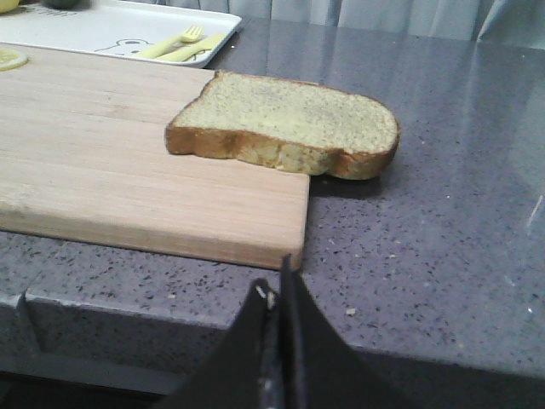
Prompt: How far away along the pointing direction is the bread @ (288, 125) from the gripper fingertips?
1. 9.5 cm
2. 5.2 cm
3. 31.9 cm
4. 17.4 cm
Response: 4.

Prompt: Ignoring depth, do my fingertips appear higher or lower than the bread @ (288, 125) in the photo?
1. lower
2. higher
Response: 1.

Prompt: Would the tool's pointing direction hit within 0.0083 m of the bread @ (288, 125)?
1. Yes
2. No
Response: 2.

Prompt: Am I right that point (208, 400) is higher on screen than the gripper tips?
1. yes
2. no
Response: 2.

